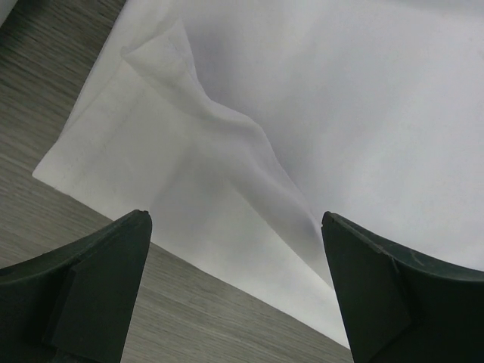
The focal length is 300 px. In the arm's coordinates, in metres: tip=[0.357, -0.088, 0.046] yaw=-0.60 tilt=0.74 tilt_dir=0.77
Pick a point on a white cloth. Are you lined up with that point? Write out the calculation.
White cloth: pixel (361, 92)
Where the gripper would land, going straight down: (227, 205)
Error right in the image ≈ 0.081 m
Error up in the image ≈ 0.068 m
Image right, in the arm's axes = (cos(yaw), sin(yaw)) = (cos(-0.60), sin(-0.60)) = (0.825, -0.565)
Image up, in the arm's axes = (-sin(yaw), cos(yaw)) = (0.565, 0.825)
Move = error right · image right + error up · image up = 0.081 · (0.825, -0.565) + 0.068 · (0.565, 0.825) = (0.105, 0.010) m
Goal = tip + move = (0.357, -0.088) + (0.105, 0.010) = (0.462, -0.078) m
Length of the move = √(0.105² + 0.010²) = 0.105 m
Lined up (within 0.02 m)? 0.105 ≥ 0.02, so no
